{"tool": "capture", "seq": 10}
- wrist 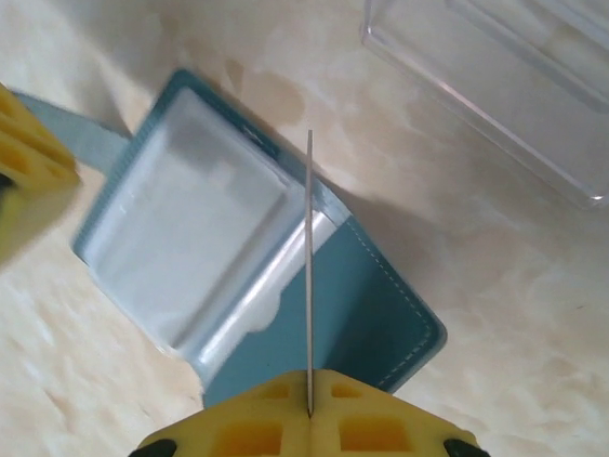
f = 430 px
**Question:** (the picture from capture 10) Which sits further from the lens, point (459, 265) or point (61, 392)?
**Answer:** Point (61, 392).

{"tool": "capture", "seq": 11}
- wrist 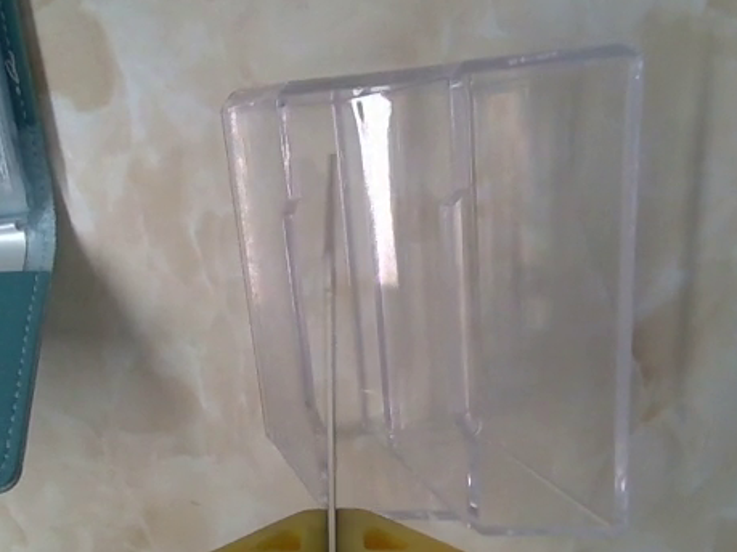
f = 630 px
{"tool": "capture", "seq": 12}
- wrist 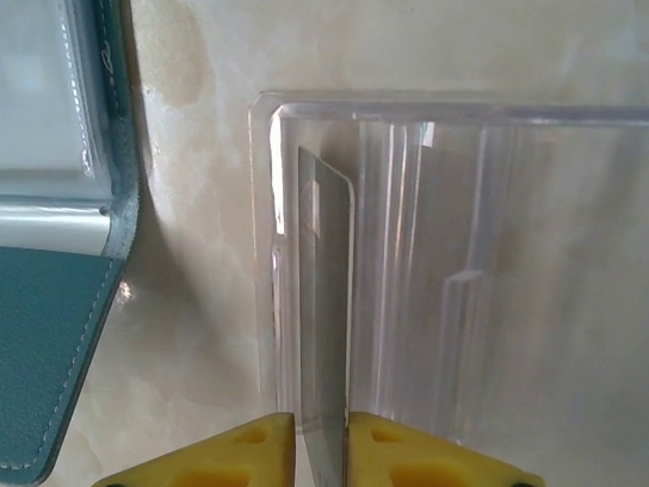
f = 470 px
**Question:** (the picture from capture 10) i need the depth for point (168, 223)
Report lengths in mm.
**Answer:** 180 mm.

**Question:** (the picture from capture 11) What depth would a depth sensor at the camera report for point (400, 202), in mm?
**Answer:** 181 mm.

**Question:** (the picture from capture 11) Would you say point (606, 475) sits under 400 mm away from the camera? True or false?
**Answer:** True.

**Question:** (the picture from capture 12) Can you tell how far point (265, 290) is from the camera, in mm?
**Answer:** 140 mm.

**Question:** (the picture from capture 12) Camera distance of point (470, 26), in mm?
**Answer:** 112 mm.

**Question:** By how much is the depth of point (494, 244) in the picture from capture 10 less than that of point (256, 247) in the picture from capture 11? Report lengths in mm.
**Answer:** 28 mm.

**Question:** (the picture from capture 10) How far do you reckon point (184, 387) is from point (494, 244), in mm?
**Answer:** 152 mm.

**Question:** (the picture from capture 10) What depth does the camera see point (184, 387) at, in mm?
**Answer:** 201 mm.

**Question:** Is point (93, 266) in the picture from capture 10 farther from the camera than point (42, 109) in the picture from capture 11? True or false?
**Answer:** True.

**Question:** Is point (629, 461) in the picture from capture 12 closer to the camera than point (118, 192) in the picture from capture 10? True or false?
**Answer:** True.

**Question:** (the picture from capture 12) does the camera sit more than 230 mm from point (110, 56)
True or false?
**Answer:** False.

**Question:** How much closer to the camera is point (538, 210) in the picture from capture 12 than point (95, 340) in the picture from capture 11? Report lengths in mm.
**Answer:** 62 mm.

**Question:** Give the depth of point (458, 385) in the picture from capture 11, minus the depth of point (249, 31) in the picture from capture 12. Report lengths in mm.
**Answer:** 77 mm.

